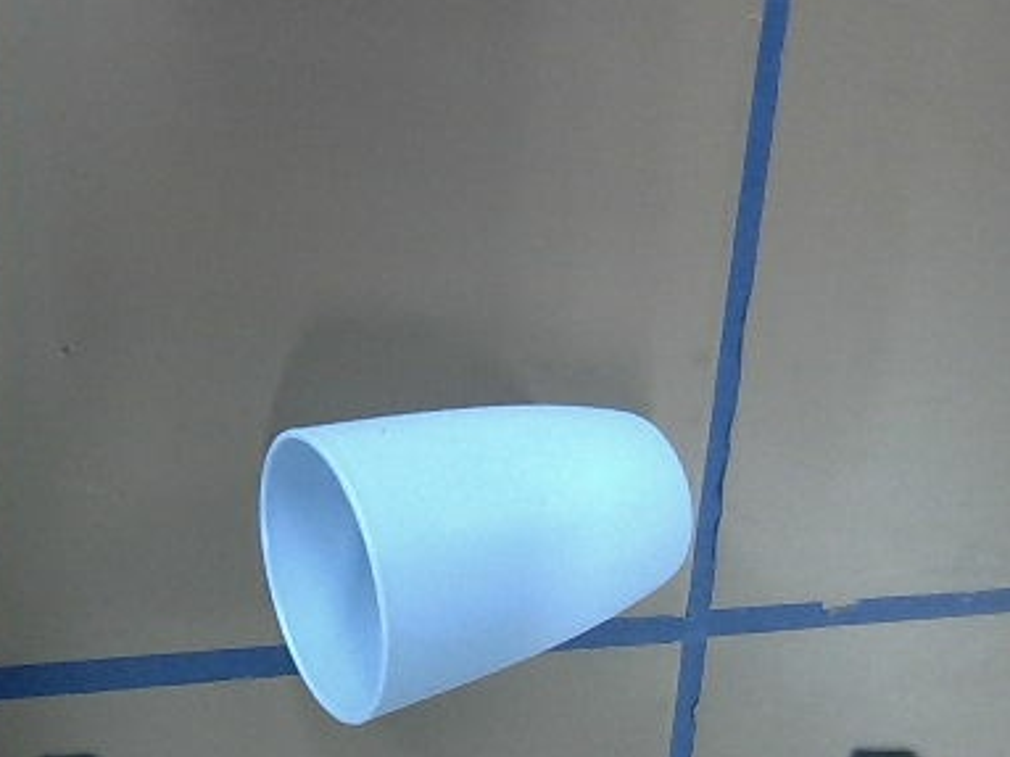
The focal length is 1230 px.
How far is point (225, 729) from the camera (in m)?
0.367
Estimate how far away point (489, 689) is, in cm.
39.8
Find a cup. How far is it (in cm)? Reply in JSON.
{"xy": [441, 544], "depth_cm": 29.8}
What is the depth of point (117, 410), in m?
0.334
